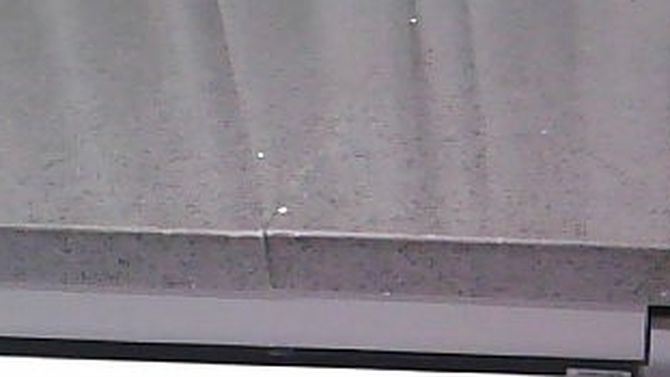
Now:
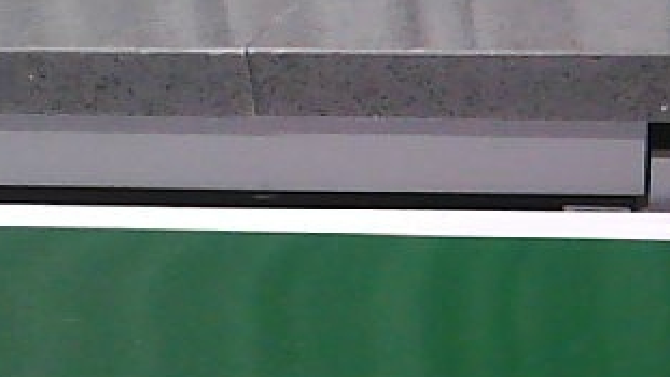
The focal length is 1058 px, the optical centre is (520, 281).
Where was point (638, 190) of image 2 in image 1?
[639, 356]
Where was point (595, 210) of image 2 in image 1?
[597, 374]
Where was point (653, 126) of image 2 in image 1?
[653, 308]
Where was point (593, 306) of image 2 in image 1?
out of view
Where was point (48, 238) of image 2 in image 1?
out of view
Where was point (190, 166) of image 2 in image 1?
[208, 325]
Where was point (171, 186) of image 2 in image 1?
[189, 341]
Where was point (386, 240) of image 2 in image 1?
out of view
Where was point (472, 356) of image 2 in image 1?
out of view
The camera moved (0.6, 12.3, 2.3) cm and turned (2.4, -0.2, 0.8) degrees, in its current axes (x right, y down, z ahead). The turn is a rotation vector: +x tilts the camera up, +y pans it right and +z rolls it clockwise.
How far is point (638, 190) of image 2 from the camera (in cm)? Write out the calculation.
Same point in image 1: (639, 356)
Lens distortion: small
Without the rotation = (639, 356) rotated by (-2.4, 0.2, -0.8) degrees = (645, 399)
Parallax in y = 399 - 190 = 209 px
Pixels from centre = 399 - 281 = 118 px
Depth = (focal length * move down - pixels from centre * move ahead) / parallax = (1058 * 12.3 - 118 * 2.3) / 209 = (13013.4 - 271.4) / 209 = 12742 / 209 = 61.0 cm
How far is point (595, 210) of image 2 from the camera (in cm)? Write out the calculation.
Same point in image 1: (597, 374)
Lens distortion: small
Without the rotation = (597, 374) rotated by (-2.4, 0.2, -0.8) degrees = (603, 418)
Parallax in y = 418 - 210 = 208 px
Pixels from centre = 418 - 281 = 137 px
Depth = (focal length * move down - pixels from centre * move ahead) / parallax = (1058 * 12.3 - 137 * 2.3) / 208 = (13013.4 - 315.1) / 208 = 12698.3 / 208 = 61.0 cm
